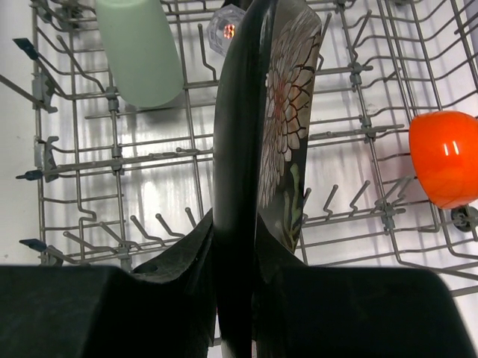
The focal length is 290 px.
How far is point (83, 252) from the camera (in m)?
0.332
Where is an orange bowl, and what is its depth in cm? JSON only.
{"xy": [442, 137], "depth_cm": 29.1}
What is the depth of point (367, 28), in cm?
40.3
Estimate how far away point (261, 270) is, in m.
0.073
